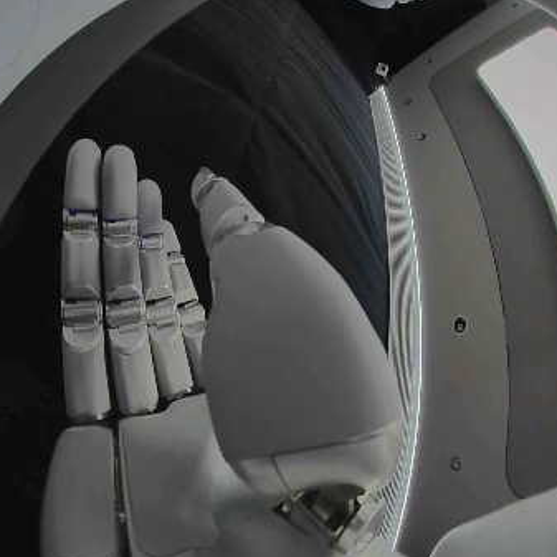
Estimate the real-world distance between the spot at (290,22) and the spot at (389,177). 1.31m.
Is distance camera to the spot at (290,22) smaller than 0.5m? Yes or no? No.
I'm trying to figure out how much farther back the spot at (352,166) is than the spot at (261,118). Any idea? 0.60m.
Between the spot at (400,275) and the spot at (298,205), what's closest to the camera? The spot at (298,205).
